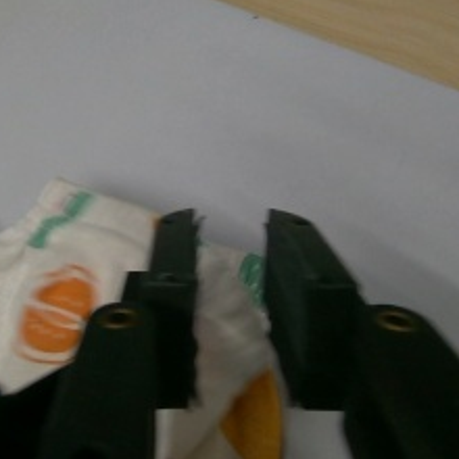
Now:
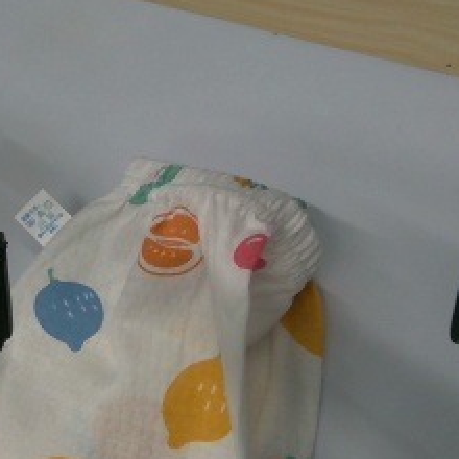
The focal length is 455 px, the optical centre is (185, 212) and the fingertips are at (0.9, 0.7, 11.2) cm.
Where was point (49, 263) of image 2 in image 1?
out of view
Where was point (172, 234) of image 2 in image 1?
[61, 305]
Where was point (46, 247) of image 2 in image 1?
out of view
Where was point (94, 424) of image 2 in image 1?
out of view
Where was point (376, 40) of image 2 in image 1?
[378, 32]
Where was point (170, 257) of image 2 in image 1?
[54, 338]
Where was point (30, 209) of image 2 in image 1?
out of view
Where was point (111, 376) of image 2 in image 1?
out of view
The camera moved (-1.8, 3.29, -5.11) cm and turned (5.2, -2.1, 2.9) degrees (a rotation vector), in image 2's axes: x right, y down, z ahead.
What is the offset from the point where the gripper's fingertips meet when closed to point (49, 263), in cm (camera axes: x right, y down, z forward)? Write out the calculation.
In image 1: out of view, so can't triangulate
Estimated depth ≈ 20.4 cm
Right of the camera = (x - centre x) × depth / focal length = (49 - 185) × 20.4 / 455 = -6.1 cm
Down from the camera = (y - centre y) × depth / focal length = (263 - 212) × 20.4 / 455 = 2.3 cm
From the fingertips = (right, down, depth) - fingertips = (-6.1, 2.3, 20.4) - (0.9, 0.7, 11.2) = (-7.0, 1.6, 9.2) cm
Is that point where the fingertips would close? no
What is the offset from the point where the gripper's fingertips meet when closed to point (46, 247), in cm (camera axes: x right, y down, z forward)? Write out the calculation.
In image 1: out of view, so can't triangulate
Estimated depth ≈ 20.9 cm
Right of the camera = (x - centre x) × depth / focal length = (46 - 185) × 20.9 / 455 = -6.4 cm
Down from the camera = (y - centre y) × depth / focal length = (247 - 212) × 20.9 / 455 = 1.6 cm
From the fingertips = (right, down, depth) - fingertips = (-6.4, 1.6, 20.9) - (0.9, 0.7, 11.2) = (-7.3, 0.9, 9.7) cm
Is that point where the fingertips would close? no
